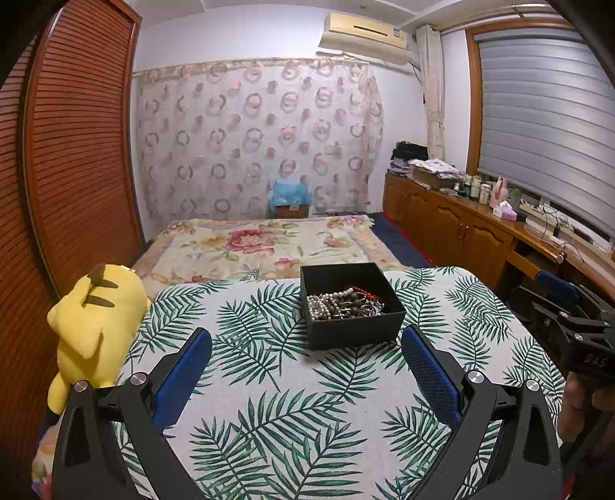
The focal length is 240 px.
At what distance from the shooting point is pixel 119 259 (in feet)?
2.88

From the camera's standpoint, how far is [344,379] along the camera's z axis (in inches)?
10.22

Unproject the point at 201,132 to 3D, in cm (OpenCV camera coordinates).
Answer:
(-91.9, -111.7, 168.2)

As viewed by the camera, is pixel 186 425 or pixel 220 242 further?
pixel 220 242

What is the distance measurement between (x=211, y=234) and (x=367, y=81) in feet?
6.40

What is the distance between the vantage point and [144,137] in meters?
1.54

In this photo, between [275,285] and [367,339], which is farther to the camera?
[275,285]

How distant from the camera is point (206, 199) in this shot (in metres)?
1.97

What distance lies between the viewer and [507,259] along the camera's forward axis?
3.218 feet

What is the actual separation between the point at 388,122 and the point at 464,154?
2.635ft

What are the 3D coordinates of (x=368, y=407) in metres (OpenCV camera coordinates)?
(0.068, 0.163, 0.224)

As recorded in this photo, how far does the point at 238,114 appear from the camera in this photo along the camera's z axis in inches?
66.50

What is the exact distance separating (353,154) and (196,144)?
1437 millimetres

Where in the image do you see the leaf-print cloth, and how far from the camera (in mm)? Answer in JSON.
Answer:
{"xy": [269, 404], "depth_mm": 227}

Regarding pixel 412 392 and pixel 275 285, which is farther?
pixel 275 285

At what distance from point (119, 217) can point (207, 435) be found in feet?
3.75

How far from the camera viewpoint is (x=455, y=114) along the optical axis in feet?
4.99

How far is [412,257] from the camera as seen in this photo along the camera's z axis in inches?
43.99
